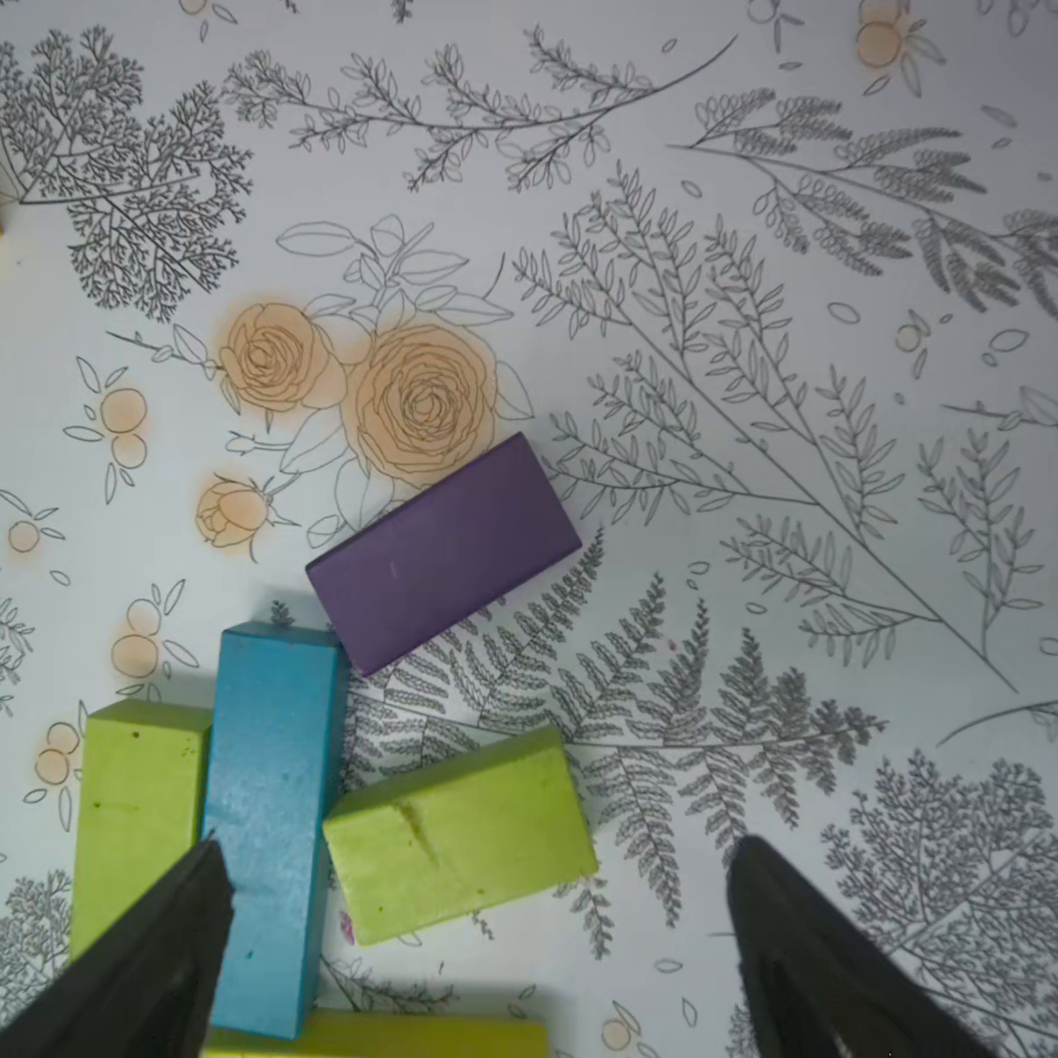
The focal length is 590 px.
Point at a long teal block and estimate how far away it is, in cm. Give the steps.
Pixel: (271, 824)
Opposite edges: (203, 824), (323, 836)
Span in the image = sqrt((323 - 203)**2 + (836 - 824)**2) = 121 px
True span ~ 3.0 cm
Depth = focal length * true span / span in the image = 590 * 3.0 / 121 = 14.6 cm
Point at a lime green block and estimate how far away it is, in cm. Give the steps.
Pixel: (458, 834)
Opposite edges: (336, 876), (579, 798)
Span in the image = sqrt((579 - 336)**2 + (876 - 798)**2) = 255 px
True span ~ 6.1 cm
Depth = focal length * true span / span in the image = 590 * 6.1 / 255 = 14.1 cm
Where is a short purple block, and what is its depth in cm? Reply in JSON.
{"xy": [443, 551], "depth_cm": 14.0}
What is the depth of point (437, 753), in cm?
15.6
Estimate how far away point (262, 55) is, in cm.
15.5
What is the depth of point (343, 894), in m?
0.144
